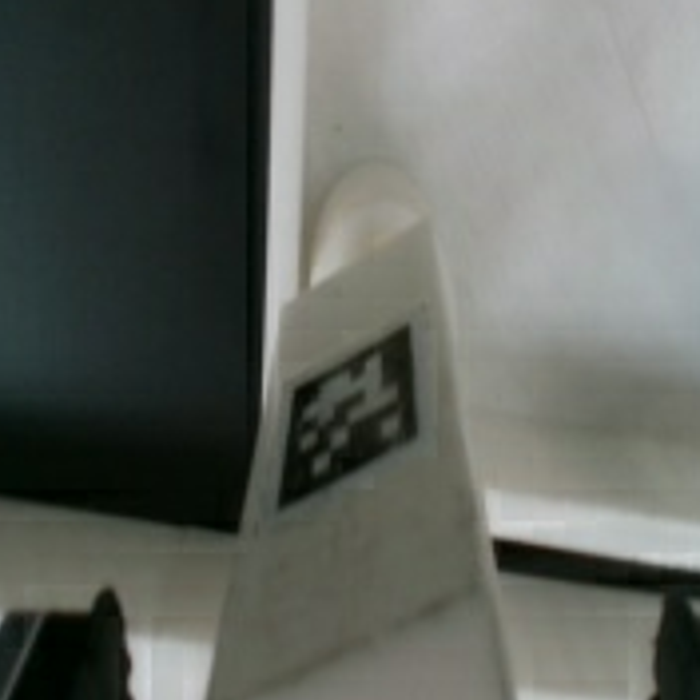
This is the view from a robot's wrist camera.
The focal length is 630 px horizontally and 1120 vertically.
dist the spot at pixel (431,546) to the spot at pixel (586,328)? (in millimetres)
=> 112mm.
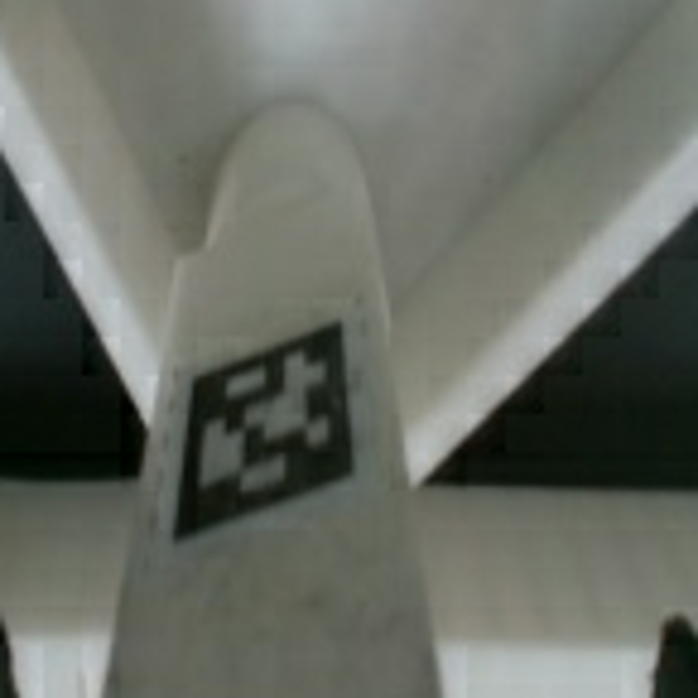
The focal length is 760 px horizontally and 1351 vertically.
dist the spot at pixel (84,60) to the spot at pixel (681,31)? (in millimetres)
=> 107mm.
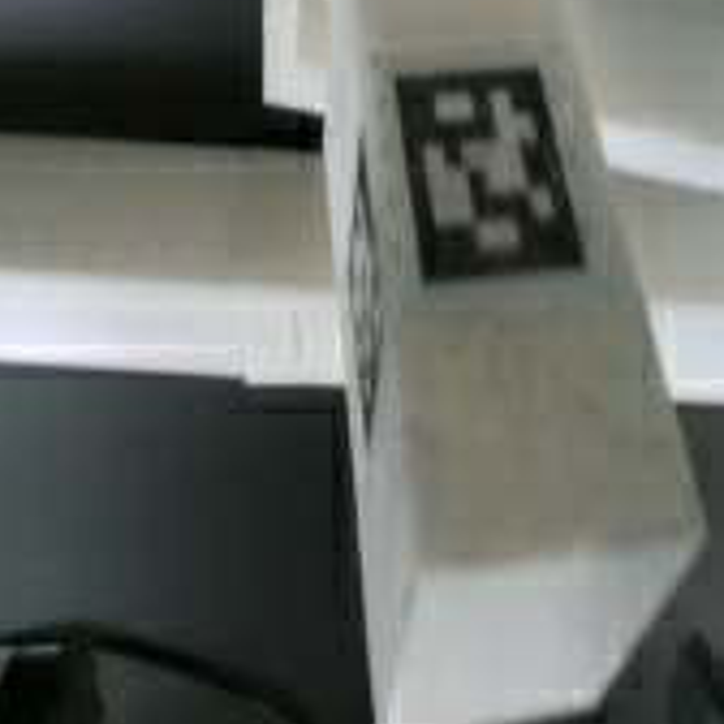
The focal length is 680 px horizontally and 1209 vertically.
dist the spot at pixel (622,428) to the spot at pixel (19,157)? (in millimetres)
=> 164mm.
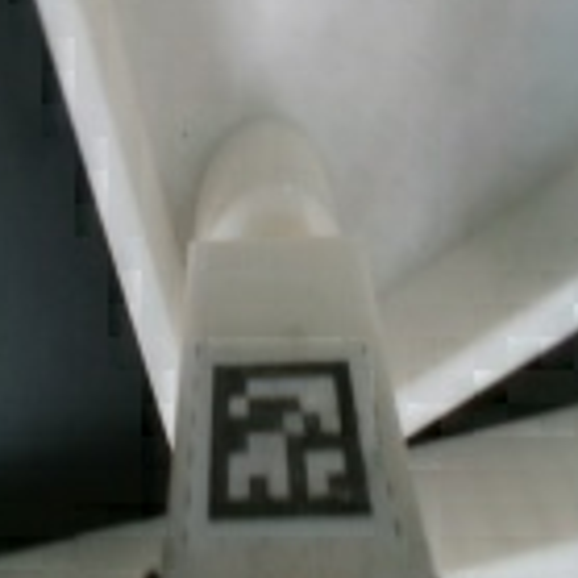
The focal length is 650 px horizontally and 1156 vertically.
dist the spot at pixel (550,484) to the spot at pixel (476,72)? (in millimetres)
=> 60mm.
